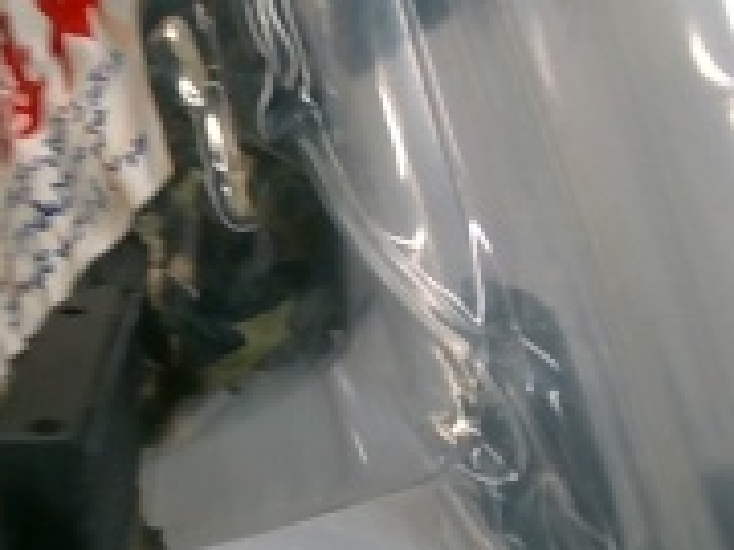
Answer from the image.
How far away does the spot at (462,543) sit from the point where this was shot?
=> I'd say 0.188 metres.
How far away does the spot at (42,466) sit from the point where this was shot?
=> I'd say 0.068 metres.
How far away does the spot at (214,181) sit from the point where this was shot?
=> I'd say 0.121 metres.
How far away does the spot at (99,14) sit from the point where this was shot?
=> I'd say 0.141 metres.
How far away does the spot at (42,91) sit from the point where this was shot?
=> I'd say 0.160 metres.
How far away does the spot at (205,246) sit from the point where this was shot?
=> I'd say 0.122 metres.
